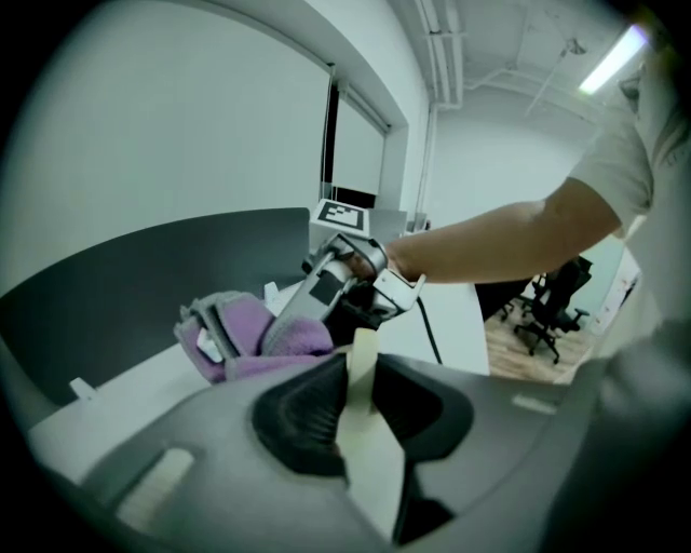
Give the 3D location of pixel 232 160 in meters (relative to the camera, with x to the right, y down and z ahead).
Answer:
(-0.364, -0.351, 0.373)

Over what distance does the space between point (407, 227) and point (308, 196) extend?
58.97 inches

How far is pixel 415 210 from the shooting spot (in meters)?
2.215

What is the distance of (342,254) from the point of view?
164 millimetres

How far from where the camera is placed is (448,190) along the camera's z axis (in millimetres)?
2114

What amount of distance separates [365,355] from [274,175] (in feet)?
2.165

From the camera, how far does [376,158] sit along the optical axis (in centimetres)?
117.9

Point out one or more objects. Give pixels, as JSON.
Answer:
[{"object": "ceiling strip light", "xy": [611, 61]}, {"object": "wood floor", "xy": [507, 335]}]

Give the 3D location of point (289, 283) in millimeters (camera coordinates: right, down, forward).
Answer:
(-195, 28, 495)

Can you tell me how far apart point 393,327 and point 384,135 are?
5.177 ft

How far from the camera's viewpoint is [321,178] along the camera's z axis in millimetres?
714

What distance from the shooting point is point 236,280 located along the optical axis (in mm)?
344

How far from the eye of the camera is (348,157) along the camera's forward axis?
89.1 cm

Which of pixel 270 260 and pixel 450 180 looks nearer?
pixel 270 260

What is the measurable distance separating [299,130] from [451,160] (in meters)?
2.495

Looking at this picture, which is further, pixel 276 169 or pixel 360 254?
pixel 276 169

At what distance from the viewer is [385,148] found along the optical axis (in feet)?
4.025

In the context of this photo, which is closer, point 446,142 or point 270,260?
point 270,260
